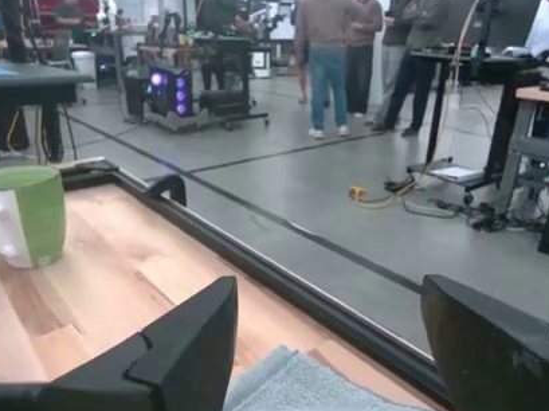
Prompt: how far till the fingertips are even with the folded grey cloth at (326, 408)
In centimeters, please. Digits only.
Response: 14.8

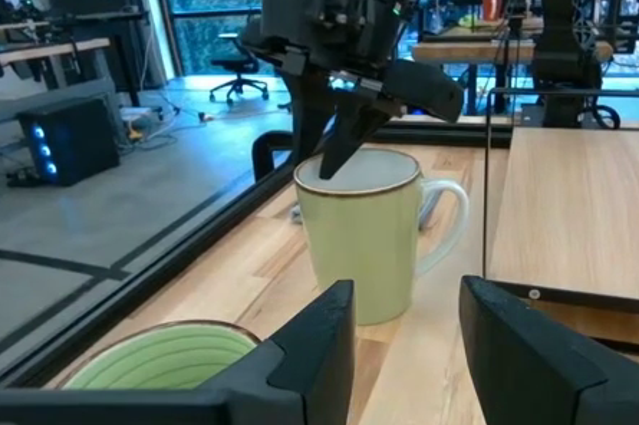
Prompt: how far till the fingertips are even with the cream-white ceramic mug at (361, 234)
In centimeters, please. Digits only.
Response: 20.4

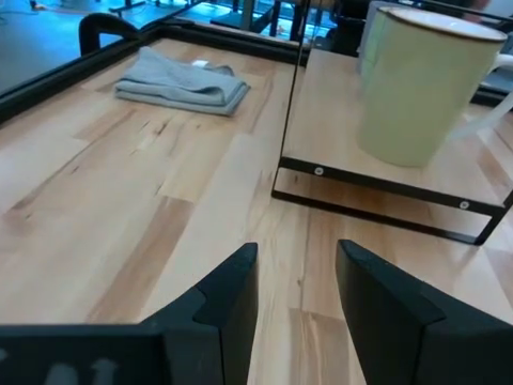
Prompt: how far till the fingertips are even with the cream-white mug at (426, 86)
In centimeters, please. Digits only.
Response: 19.0

